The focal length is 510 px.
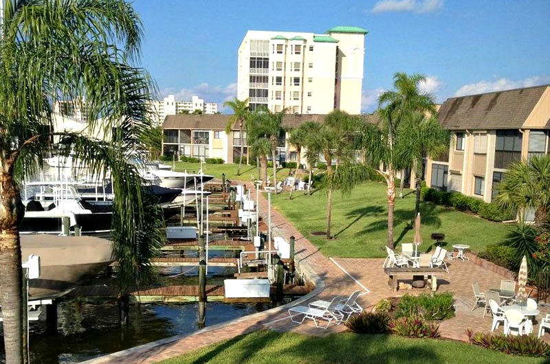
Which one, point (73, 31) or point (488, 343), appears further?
point (488, 343)

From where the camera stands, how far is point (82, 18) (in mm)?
6562

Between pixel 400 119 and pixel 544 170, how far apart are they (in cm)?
787

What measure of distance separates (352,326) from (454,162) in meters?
28.5

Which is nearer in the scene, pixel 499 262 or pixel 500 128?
pixel 499 262

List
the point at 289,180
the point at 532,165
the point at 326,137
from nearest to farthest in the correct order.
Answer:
the point at 532,165 → the point at 326,137 → the point at 289,180

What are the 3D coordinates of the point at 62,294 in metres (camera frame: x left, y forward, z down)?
(6.07, 14.62, 3.24)

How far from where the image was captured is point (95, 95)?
21.4 feet

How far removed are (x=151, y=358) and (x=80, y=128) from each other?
199 inches

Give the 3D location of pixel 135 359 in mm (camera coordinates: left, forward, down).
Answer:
(2934, 10766, 3746)

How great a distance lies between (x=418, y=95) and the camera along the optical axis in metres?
33.4

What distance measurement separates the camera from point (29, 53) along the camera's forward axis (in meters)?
6.21

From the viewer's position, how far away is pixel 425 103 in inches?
1334

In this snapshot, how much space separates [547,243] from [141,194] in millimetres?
13065

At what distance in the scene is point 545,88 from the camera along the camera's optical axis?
95.6 feet

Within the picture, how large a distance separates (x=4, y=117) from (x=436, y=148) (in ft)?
78.4

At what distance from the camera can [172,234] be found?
87.8 feet

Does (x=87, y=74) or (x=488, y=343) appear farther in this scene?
(x=488, y=343)

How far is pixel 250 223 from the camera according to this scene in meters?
29.8

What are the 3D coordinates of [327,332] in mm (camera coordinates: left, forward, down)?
(-1272, 12352, 3633)

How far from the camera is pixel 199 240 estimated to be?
76.9ft

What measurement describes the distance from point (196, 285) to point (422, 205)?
21.3 meters

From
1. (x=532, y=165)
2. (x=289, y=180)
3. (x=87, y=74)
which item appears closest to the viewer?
(x=87, y=74)
